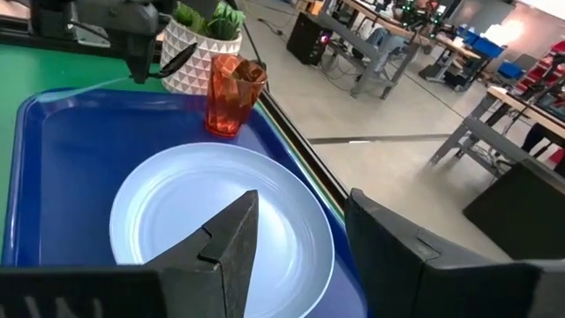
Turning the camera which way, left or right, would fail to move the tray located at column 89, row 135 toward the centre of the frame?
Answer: right
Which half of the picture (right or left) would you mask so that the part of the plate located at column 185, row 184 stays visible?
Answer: right
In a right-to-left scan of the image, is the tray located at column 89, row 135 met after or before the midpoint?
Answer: after
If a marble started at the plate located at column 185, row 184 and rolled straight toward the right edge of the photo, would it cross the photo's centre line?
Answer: yes
